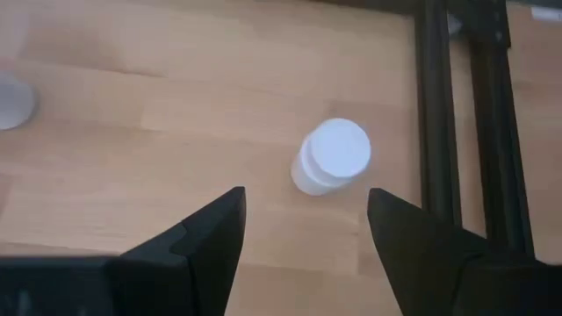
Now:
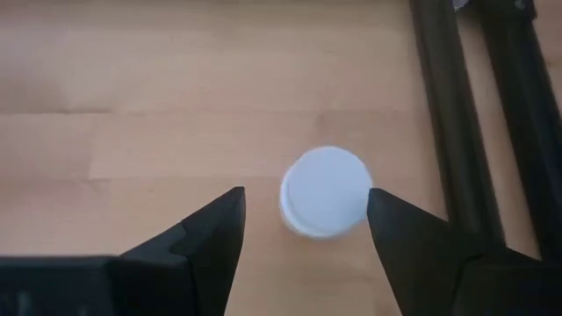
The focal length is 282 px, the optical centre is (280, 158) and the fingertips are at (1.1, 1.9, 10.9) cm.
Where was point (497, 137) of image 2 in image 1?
[467, 138]
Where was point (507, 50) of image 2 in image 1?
[484, 71]
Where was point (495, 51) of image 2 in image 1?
[476, 70]
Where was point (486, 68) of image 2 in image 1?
[466, 83]
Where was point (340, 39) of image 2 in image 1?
[353, 44]
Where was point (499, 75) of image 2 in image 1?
[475, 90]
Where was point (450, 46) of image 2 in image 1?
[441, 62]
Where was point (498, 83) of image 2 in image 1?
[474, 96]
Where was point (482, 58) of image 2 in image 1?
[465, 75]
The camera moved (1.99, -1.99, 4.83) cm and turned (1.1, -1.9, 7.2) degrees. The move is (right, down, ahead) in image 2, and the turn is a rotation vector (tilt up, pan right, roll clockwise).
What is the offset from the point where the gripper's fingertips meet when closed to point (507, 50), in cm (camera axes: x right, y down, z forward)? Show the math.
Same point in image 1: (484, 71)
Lens distortion: small
With the camera's turn undone = (484, 71) rotated by (-1.1, 1.9, -7.2) degrees = (485, 49)
Disparity in x = 485 - 507 = -22 px
Pixels from centre = 485 - 280 = 205 px
Depth = (focal length * move right - pixels from centre * move ahead) / disparity = (282 * 1.99 - 205 * 4.83) / (-22) = (561.18 - 990.15) / (-22) = -428.97 / (-22) = 19.5 cm
Right of the camera ~ 16.0 cm
Down from the camera ~ -7.6 cm
Offset = (right, down, depth) - fingertips = (16.0, -7.6, 19.5) - (1.1, 1.9, 10.9) = (14.9, -9.5, 8.6) cm
Would closing now pinch that exact spot? no
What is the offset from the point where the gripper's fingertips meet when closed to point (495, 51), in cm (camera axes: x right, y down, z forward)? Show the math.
Same point in image 1: (476, 70)
Lens distortion: small
With the camera's turn undone = (476, 70) rotated by (-1.1, 1.9, -7.2) degrees = (476, 49)
Disparity in x = 476 - 495 = -19 px
Pixels from centre = 476 - 280 = 196 px
Depth = (focal length * move right - pixels from centre * move ahead) / disparity = (282 * 1.99 - 196 * 4.83) / (-19) = (561.18 - 946.68) / (-19) = -385.5 / (-19) = 20.3 cm
Right of the camera ~ 15.8 cm
Down from the camera ~ -7.8 cm
Offset = (right, down, depth) - fingertips = (15.8, -7.8, 20.3) - (1.1, 1.9, 10.9) = (14.7, -9.7, 9.4) cm
Would closing now pinch that exact spot? no
